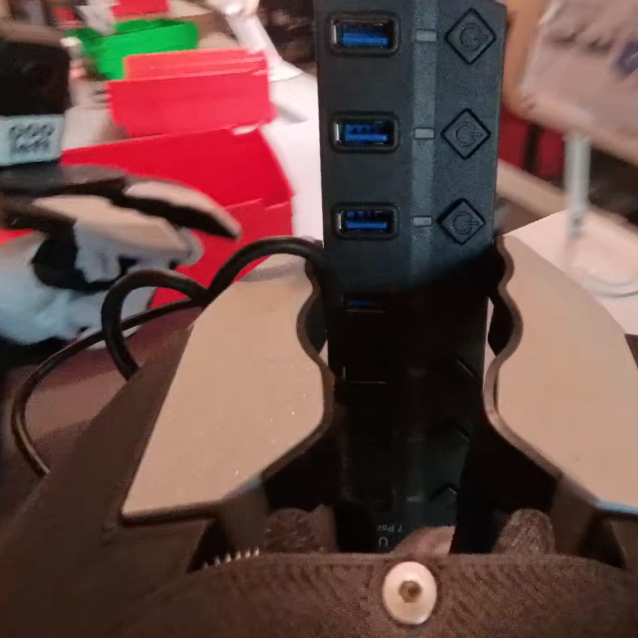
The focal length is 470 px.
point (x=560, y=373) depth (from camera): 3.0 inches
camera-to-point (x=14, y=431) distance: 13.1 inches
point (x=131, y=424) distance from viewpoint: 3.2 inches
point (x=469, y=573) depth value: 2.1 inches
